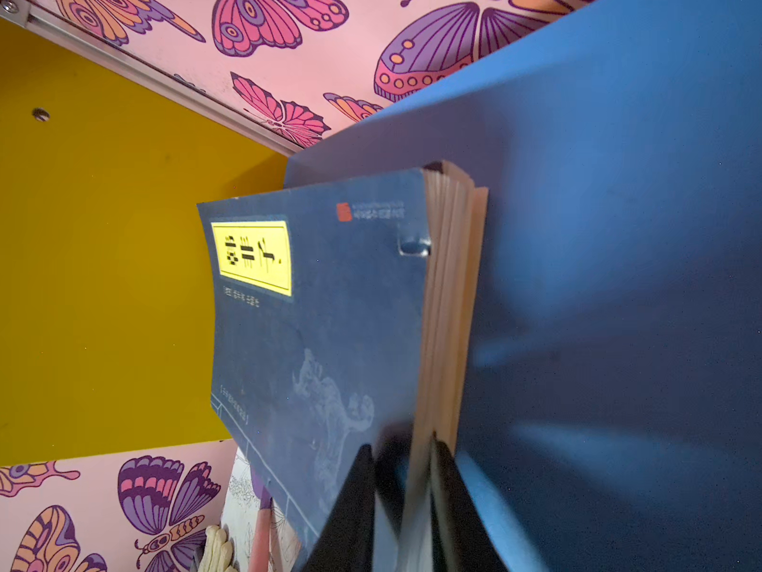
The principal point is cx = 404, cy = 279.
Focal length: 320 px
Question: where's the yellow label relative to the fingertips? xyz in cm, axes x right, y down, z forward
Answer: [-7.2, -6.4, 6.7]

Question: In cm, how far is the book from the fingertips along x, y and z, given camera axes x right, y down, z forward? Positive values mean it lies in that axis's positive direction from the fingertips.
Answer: [-1.7, -5.5, 1.4]

